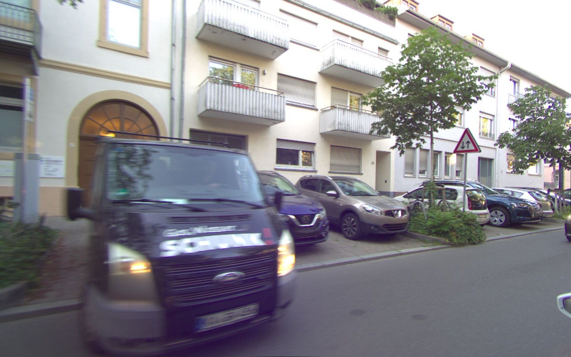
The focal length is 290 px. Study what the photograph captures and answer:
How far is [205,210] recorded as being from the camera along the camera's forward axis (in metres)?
2.86

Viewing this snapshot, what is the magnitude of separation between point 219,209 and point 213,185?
79 cm

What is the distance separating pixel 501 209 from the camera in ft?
36.3

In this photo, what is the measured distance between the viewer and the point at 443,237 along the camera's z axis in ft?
25.2

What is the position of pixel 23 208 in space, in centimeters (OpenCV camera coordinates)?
(-568, 58, 630)

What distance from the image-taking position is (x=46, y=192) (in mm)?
8580

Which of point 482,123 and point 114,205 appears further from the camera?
point 482,123

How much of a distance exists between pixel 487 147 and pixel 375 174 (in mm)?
11690

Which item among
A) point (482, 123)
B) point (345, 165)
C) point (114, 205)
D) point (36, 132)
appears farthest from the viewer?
point (482, 123)

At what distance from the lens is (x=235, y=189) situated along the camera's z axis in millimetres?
3448

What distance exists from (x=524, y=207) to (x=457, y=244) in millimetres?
5164

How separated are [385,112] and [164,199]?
7.71 meters

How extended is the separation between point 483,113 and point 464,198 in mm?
16250

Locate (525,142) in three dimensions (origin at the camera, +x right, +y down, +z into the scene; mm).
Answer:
(11797, -1793, 14535)

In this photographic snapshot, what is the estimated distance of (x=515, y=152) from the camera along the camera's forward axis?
46.2 feet

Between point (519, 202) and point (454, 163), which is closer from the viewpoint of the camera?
point (519, 202)

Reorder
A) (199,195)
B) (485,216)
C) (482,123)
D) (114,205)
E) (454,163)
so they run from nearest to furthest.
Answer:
(114,205), (199,195), (485,216), (454,163), (482,123)

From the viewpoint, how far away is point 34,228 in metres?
5.43

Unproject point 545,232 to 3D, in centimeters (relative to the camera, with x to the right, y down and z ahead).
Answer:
(890, 171, 1010)

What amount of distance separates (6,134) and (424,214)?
12.4 m

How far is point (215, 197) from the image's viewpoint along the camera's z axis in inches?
125

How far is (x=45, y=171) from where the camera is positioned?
28.1 feet

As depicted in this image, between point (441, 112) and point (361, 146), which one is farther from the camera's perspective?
point (361, 146)
